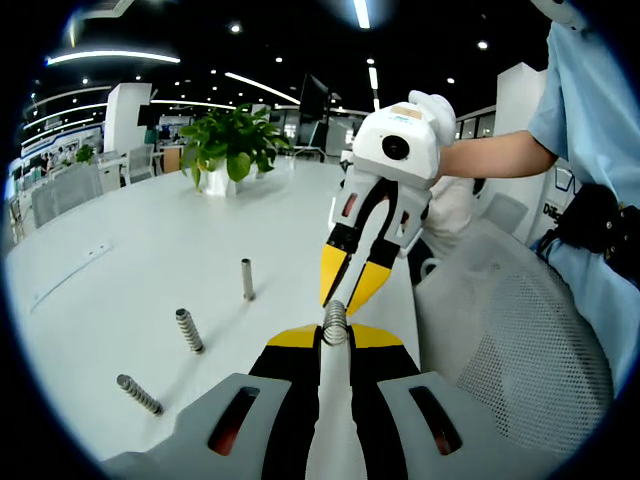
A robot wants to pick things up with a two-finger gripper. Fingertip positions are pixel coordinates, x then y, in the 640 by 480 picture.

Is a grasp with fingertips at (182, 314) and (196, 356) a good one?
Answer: Yes

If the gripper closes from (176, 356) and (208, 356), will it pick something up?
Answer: No

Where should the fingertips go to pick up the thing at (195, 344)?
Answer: [[175, 327], [206, 339]]

